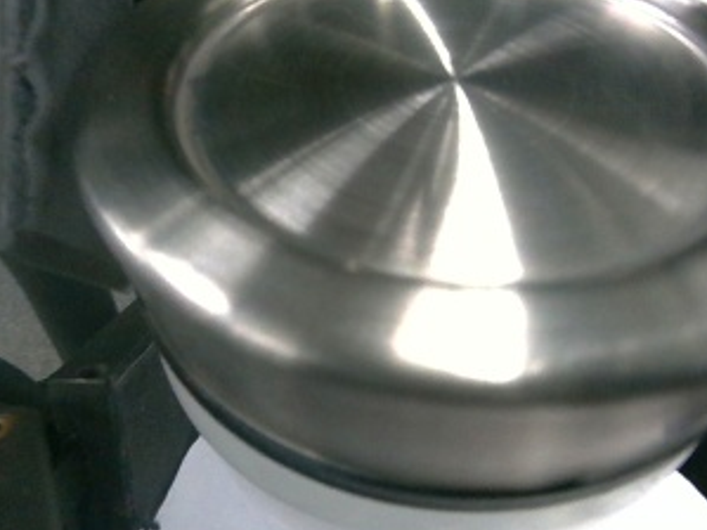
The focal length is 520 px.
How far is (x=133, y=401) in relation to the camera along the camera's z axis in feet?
0.226

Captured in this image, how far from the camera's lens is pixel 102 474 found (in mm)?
70

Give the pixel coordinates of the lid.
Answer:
(459, 190)

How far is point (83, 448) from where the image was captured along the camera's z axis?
68 mm

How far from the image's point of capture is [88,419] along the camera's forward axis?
66 mm

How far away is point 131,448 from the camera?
7.0 centimetres

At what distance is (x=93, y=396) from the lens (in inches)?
2.53
